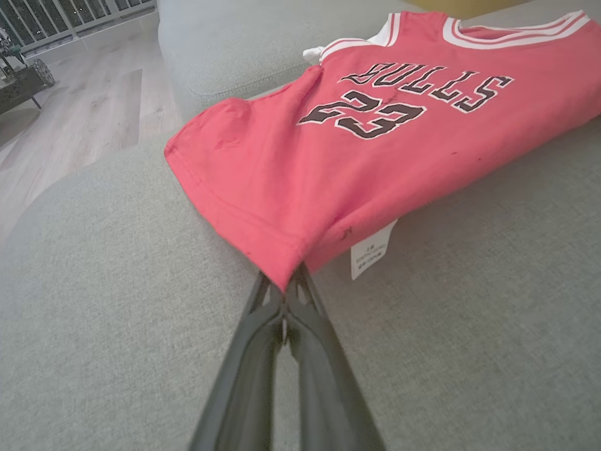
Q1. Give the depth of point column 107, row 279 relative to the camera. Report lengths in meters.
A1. 0.216 m

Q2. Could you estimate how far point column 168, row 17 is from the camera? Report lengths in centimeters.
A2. 121.5 cm

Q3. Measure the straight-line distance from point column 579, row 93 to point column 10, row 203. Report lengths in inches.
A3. 62.8 in

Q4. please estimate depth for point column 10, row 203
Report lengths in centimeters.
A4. 110.2 cm

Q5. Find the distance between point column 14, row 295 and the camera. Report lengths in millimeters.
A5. 234 mm

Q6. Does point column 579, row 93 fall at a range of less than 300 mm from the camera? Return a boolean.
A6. True

